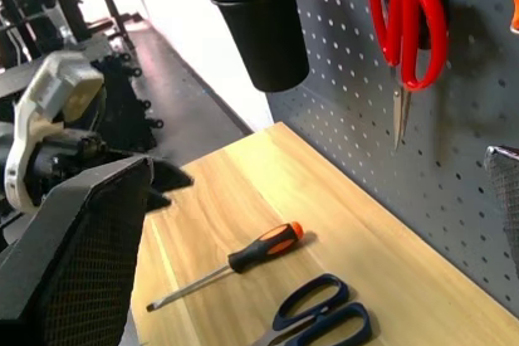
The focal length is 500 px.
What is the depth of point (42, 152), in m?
0.363
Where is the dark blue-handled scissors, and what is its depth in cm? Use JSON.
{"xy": [323, 317], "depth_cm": 43.8}
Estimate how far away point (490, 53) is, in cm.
28.5
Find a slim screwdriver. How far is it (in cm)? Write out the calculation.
Location: (273, 244)
Endpoints: (147, 307), (302, 229)
Size in pixels = √((302 − 147)² + (307 − 229)²) = 174 px
True size ≈ 18.6 cm
Depth = focal length × true size / size in pixels = 500 × 18.6 / 174 = 53.4 cm
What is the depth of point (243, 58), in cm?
46.0
